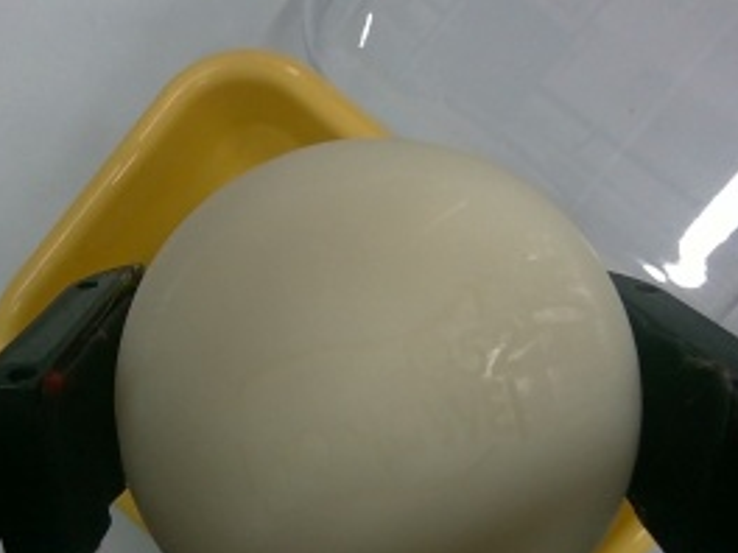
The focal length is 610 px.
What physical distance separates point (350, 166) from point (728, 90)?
0.401 ft

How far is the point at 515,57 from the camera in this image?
15.6 centimetres

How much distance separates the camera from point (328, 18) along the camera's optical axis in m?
0.156

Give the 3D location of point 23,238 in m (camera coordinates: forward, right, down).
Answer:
(0.155, -0.094, -0.010)

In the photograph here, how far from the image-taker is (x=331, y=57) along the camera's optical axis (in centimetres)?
15.6

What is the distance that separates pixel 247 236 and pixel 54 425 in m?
0.031

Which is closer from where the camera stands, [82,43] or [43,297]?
[43,297]

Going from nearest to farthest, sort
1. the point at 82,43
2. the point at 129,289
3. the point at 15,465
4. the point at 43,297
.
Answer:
1. the point at 15,465
2. the point at 129,289
3. the point at 43,297
4. the point at 82,43

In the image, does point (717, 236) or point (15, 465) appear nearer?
point (15, 465)

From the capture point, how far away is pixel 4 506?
0.066 metres

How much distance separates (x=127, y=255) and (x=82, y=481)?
7.4 centimetres

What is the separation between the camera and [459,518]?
0.222 feet

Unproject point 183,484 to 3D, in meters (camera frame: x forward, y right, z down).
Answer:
(0.070, -0.022, 0.025)

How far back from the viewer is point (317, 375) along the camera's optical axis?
67 mm

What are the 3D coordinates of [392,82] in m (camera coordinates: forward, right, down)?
(0.156, 0.006, -0.049)

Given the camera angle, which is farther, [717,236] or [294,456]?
[717,236]

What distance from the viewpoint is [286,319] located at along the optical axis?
0.225 ft

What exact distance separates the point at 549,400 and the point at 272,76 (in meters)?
0.079

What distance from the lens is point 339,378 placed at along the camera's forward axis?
2.63 inches

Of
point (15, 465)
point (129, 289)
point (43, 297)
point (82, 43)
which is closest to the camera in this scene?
point (15, 465)

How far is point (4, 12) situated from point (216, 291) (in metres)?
0.138

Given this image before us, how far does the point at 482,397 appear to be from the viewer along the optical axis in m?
0.069

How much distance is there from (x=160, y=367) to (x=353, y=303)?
25mm
